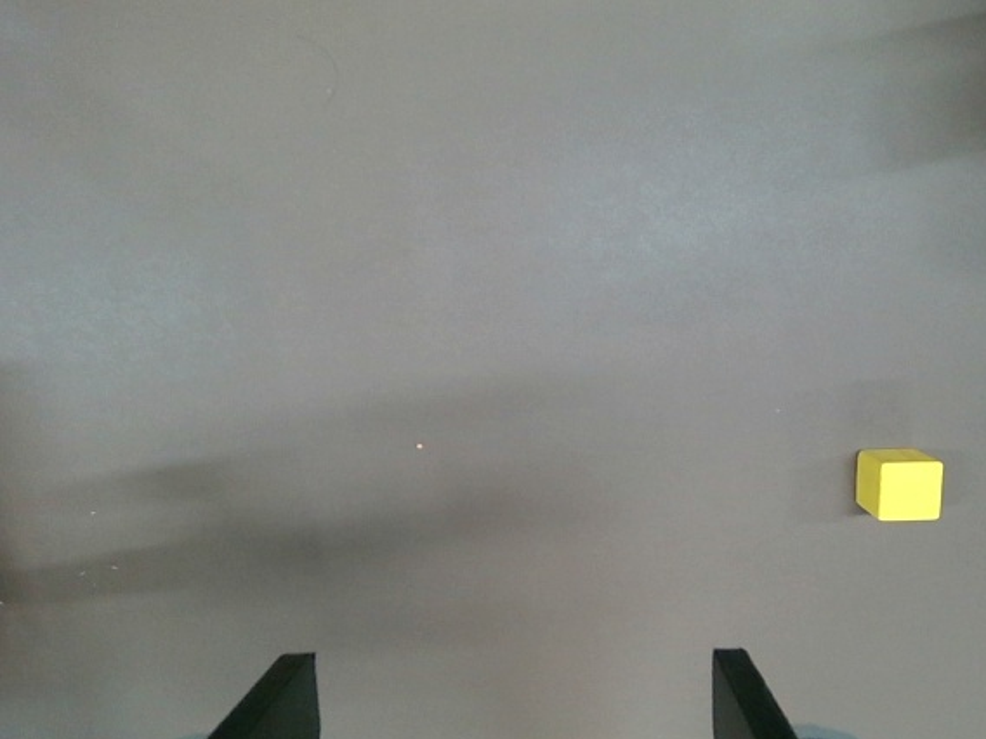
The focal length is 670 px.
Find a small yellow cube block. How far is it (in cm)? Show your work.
Location: (896, 477)
Edges: (899, 448), (899, 521)
Apparent size = 521 - 448 = 73 px
True size ~ 6.1 cm
Depth = focal length * true size / apparent size = 670 * 6.1 / 73 = 56.0 cm
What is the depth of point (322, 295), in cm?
57.1
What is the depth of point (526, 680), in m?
0.633
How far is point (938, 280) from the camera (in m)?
0.552
